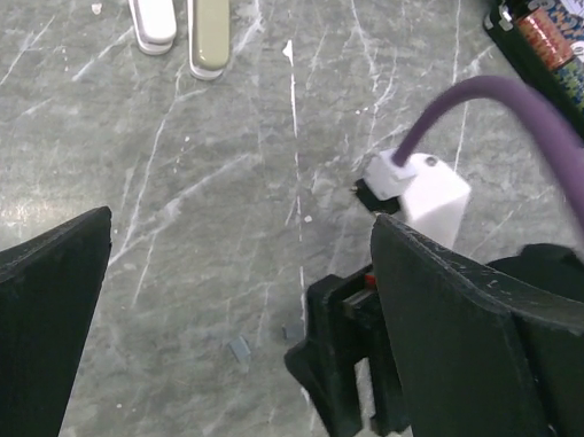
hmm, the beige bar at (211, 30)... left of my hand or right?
left
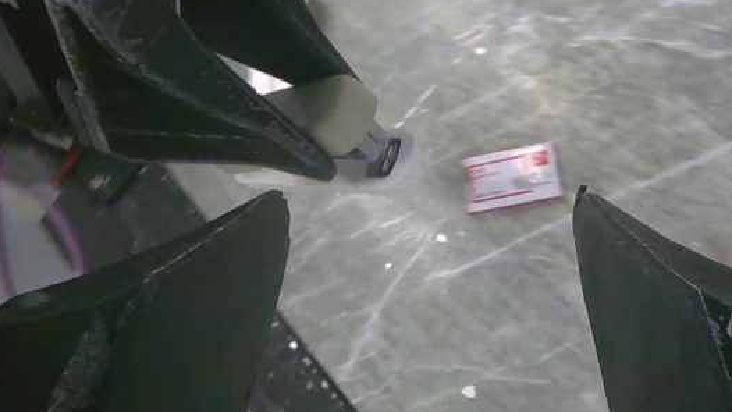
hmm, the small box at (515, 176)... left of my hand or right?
right
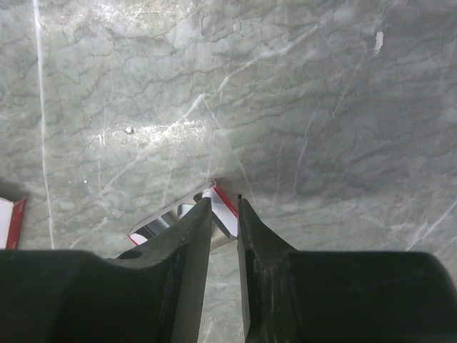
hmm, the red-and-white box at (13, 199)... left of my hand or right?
left
